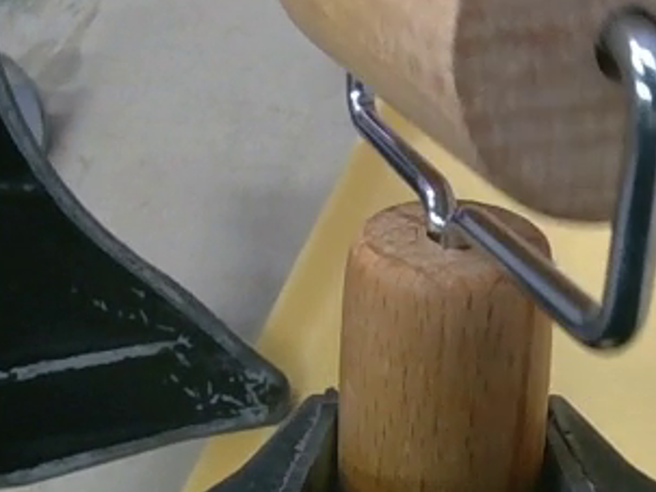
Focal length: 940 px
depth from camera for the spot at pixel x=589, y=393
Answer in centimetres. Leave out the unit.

20.1

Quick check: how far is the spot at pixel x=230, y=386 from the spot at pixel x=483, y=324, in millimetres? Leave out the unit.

143

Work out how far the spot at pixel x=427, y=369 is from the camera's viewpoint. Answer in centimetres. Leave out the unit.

10.1

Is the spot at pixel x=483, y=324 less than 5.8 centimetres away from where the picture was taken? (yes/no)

No.

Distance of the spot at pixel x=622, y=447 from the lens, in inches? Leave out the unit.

7.6

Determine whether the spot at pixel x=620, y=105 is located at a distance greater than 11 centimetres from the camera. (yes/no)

No.

